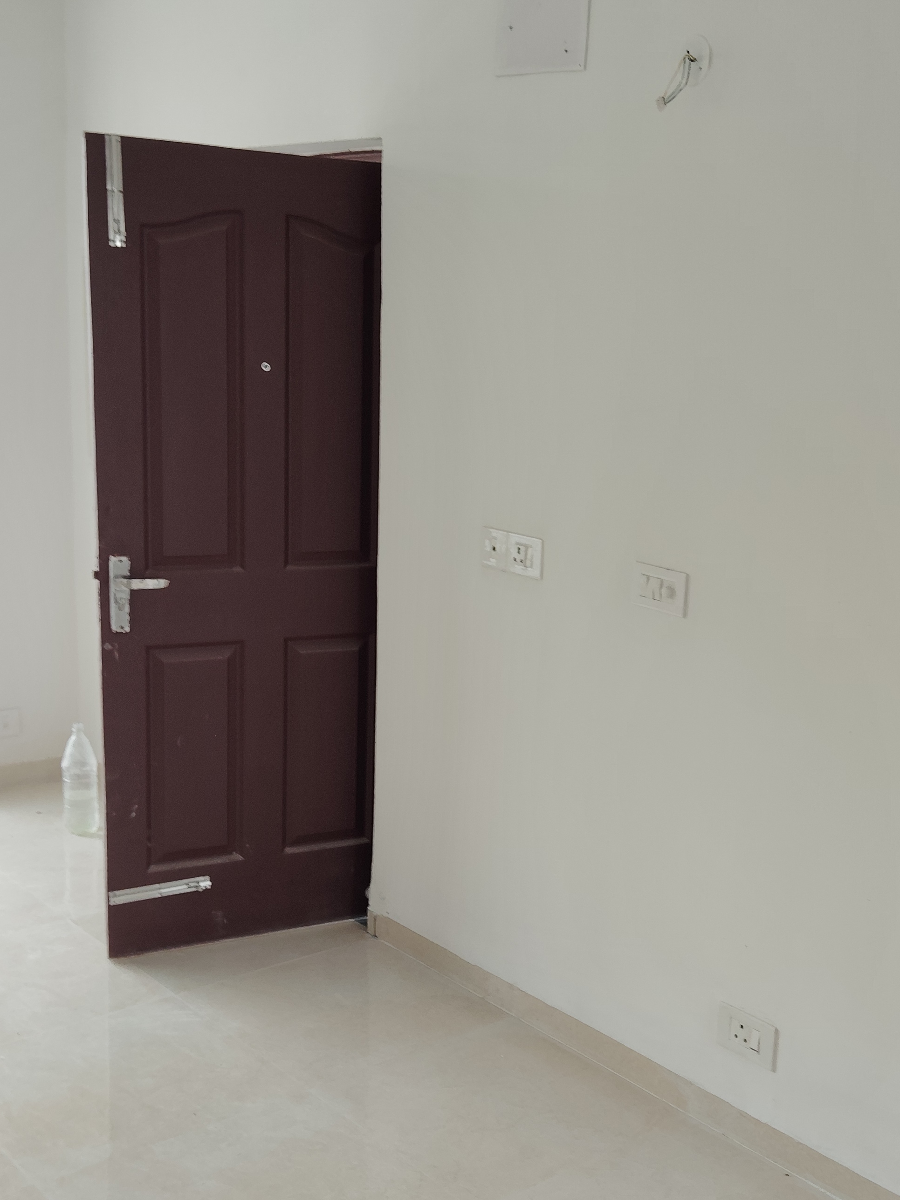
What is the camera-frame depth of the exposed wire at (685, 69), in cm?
301.8
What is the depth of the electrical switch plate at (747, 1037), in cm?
321.6
